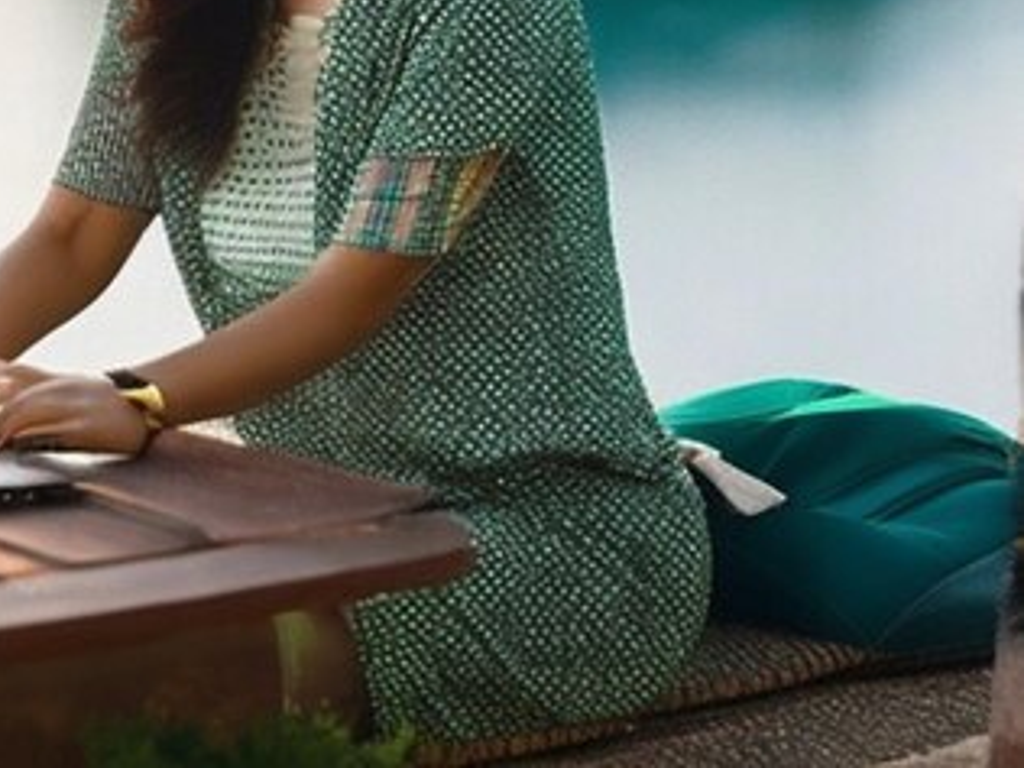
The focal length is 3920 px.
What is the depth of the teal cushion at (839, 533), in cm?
301.8
